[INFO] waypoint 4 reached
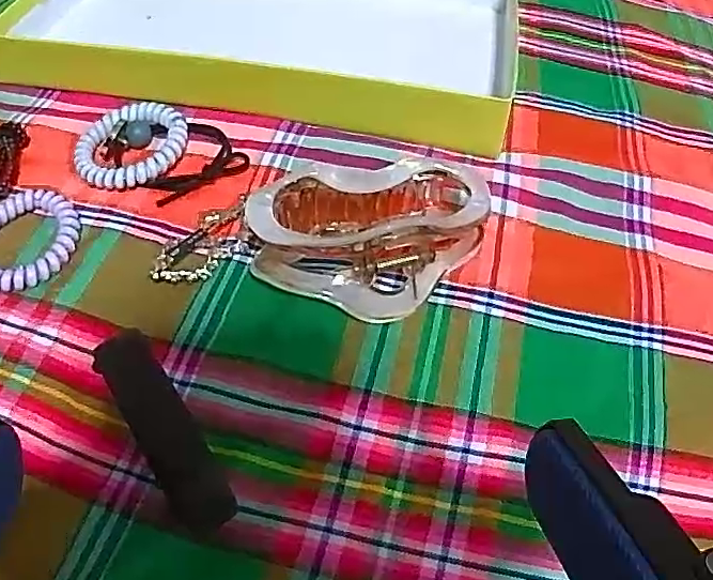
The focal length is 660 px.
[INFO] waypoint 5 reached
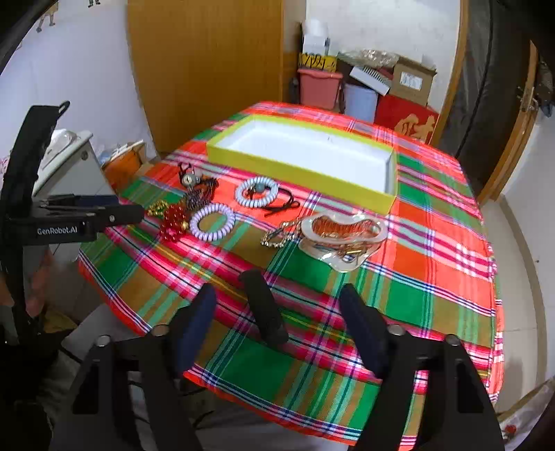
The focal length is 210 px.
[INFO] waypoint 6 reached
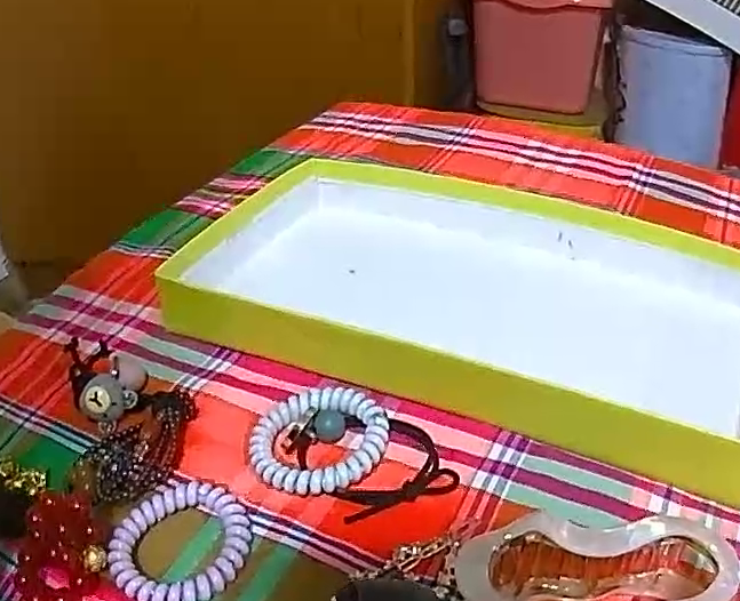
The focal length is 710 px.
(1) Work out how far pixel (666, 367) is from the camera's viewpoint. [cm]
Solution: 30.8 centimeters
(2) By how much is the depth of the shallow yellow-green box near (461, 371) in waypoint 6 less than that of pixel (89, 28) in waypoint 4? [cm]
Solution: 8.7 centimeters
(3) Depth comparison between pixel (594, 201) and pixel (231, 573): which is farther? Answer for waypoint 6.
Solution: pixel (594, 201)
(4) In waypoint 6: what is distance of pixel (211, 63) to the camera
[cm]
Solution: 93.8 centimeters
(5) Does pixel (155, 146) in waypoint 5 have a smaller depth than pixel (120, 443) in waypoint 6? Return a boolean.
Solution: false
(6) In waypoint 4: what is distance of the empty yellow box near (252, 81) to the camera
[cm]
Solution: 28.9 centimeters
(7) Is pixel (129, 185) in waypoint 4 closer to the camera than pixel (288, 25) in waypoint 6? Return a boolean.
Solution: true
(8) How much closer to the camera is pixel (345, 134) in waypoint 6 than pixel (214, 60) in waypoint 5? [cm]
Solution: 9.6 centimeters
